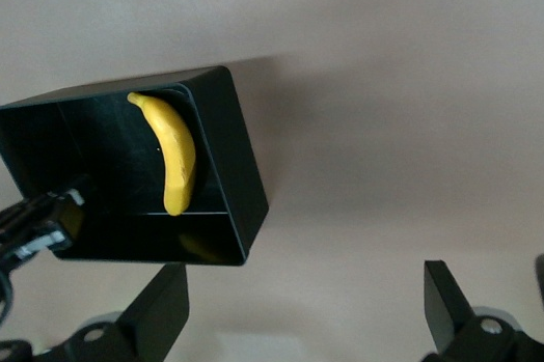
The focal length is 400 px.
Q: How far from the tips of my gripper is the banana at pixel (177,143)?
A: 39.6 cm
